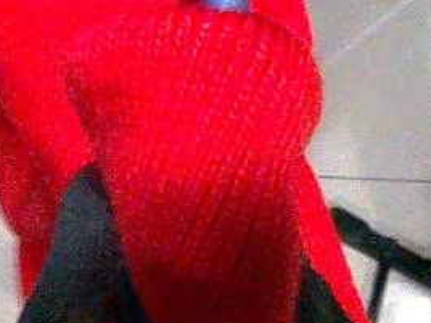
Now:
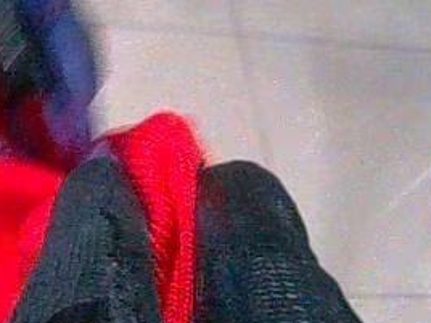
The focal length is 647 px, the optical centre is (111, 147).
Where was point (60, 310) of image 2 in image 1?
on the gripper
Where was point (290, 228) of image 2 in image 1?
on the gripper
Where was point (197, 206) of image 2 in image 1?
on the gripper
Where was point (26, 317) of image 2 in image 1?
on the gripper
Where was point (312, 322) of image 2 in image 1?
on the gripper
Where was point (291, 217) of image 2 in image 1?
on the gripper
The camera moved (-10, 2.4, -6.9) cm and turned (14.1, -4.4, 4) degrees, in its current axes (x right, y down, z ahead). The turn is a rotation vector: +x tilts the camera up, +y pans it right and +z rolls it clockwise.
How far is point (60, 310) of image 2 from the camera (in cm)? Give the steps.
In image 1: it moves with the camera, so can't triangulate
Estimated depth ≈ 6.3 cm
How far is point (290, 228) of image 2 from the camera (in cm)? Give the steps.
In image 1: it moves with the camera, so can't triangulate
Estimated depth ≈ 7.4 cm
